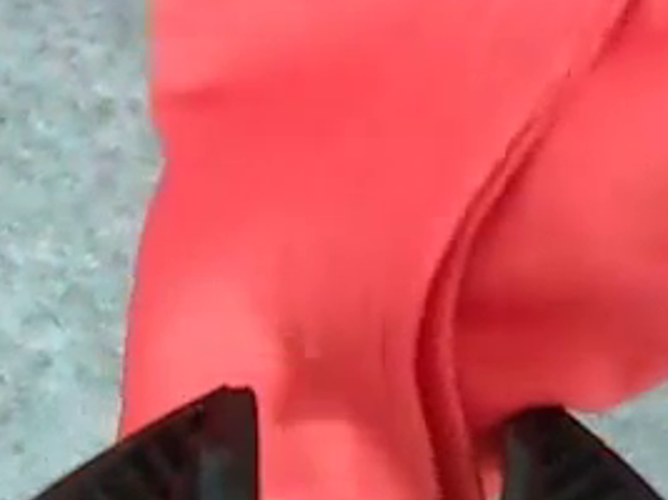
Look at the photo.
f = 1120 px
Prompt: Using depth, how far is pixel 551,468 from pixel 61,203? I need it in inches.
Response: I'd say 3.7 in.

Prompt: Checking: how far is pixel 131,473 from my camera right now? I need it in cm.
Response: I'd say 11.6 cm.

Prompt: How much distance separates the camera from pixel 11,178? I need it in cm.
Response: Pixel 11,178 sits about 17.5 cm away.

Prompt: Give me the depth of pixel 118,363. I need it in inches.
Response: The camera is 7.7 in from pixel 118,363.

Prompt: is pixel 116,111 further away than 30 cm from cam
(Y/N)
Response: N

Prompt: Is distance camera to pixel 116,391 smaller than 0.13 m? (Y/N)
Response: N

